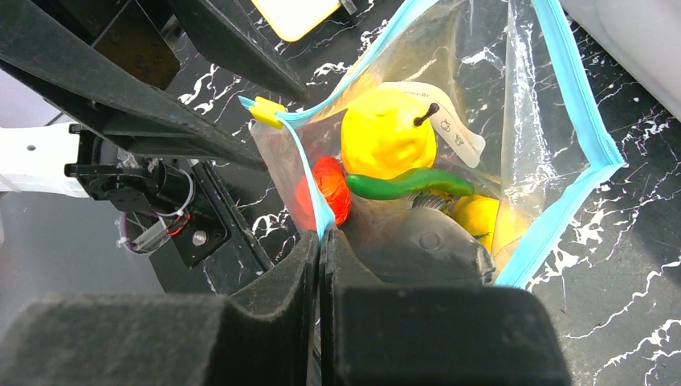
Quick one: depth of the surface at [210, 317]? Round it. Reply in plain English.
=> Depth: 3 cm.
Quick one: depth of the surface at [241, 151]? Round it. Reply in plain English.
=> Depth: 17 cm.
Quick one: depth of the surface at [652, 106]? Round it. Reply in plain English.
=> Depth: 35 cm.
